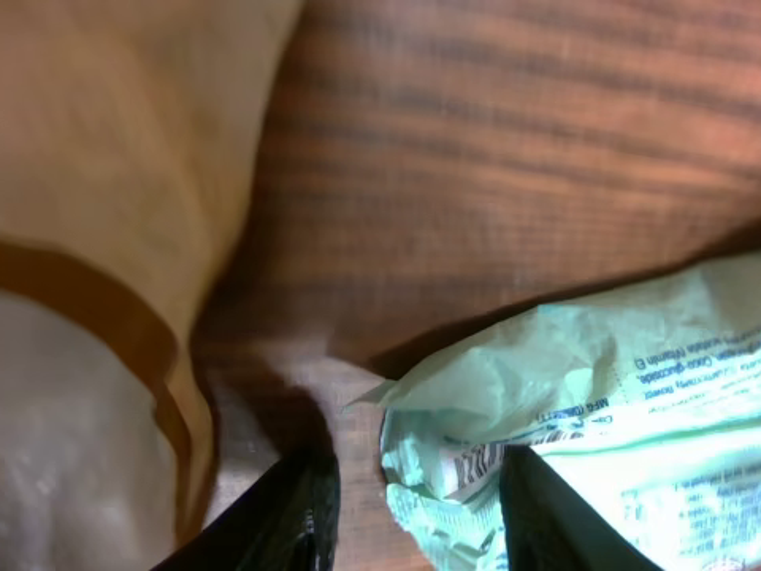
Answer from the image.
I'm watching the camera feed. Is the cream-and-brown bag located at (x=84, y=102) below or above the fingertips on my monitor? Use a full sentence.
In the frame, the cream-and-brown bag located at (x=84, y=102) is above the fingertips.
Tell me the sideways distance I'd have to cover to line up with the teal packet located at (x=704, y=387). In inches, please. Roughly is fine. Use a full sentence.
The side-to-side move that centers the gripper on the teal packet located at (x=704, y=387) is 2 in right.
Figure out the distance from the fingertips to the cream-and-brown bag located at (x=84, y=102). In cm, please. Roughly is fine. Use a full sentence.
The separation between the fingertips and the cream-and-brown bag located at (x=84, y=102) measures 8 cm.
